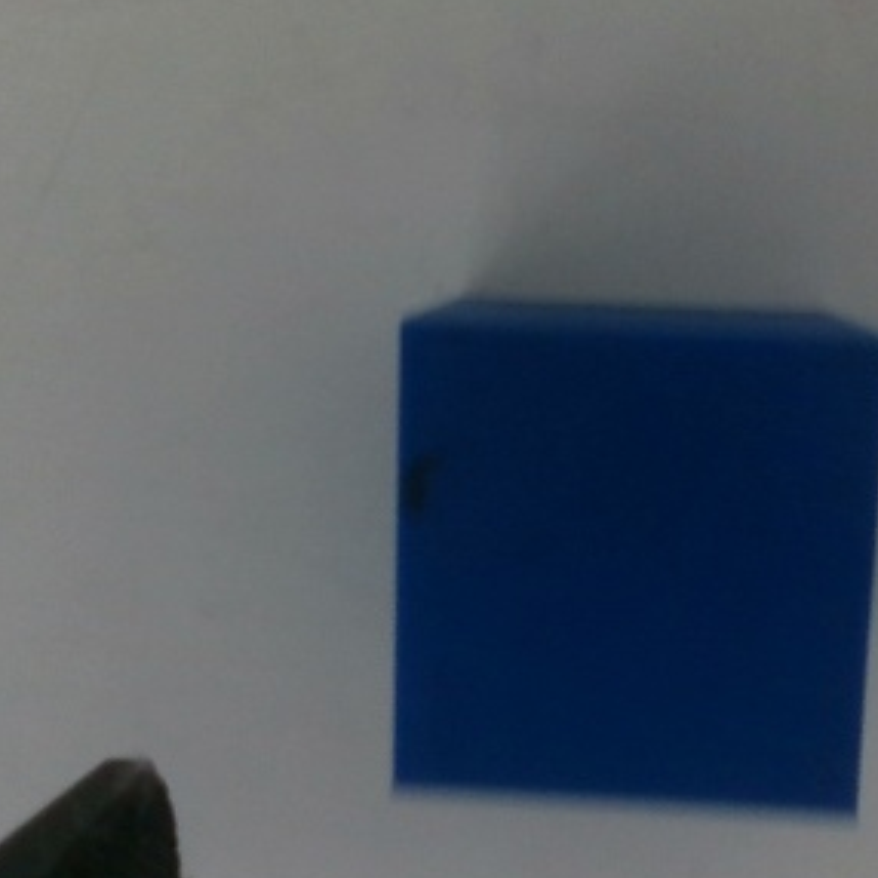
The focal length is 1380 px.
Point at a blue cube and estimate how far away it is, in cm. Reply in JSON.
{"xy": [640, 443], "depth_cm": 14.3}
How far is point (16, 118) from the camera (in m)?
0.193
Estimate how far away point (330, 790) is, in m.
0.207
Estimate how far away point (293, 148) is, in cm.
18.9
